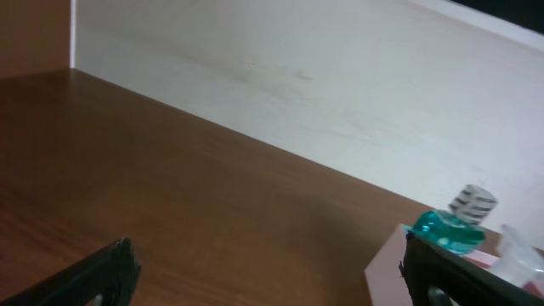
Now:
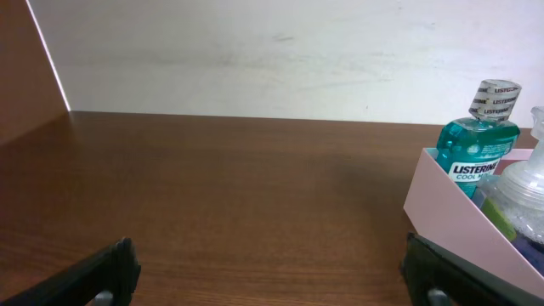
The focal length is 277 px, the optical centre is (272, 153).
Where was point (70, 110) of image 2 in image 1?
[72, 67]
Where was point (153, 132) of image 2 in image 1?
[151, 119]
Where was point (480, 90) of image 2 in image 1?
[464, 192]
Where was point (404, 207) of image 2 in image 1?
[365, 271]
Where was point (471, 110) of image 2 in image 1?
[450, 205]
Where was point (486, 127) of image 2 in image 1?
[460, 225]
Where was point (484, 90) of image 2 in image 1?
[467, 193]
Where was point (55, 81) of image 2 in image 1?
[70, 35]
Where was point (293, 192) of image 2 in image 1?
[269, 224]
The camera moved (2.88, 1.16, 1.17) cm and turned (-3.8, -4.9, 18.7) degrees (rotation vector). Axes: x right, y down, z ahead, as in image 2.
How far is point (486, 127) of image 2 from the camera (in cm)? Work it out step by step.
In image 1: (460, 225)
Lens distortion: small
With the camera's turn undone = (460, 225) rotated by (3.8, 4.9, -18.7) degrees = (506, 139)
Parallax in x = 506 - 486 = 20 px
Pixels from centre = 506 - 272 = 234 px
Depth = (focal length * move right - pixels from centre * move ahead) / parallax = (277 * 2.88 - 234 * 1.17) / 20 = (797.76 - 273.78) / 20 = 523.98 / 20 = 26.2 cm
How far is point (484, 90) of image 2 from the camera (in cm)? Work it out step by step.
In image 1: (467, 193)
Lens distortion: small
With the camera's turn undone = (467, 193) rotated by (3.8, 4.9, -18.7) degrees = (504, 104)
Parallax in x = 504 - 484 = 20 px
Pixels from centre = 504 - 272 = 232 px
Depth = (focal length * move right - pixels from centre * move ahead) / parallax = (277 * 2.88 - 232 * 1.17) / 20 = (797.76 - 271.44) / 20 = 526.32 / 20 = 26.3 cm
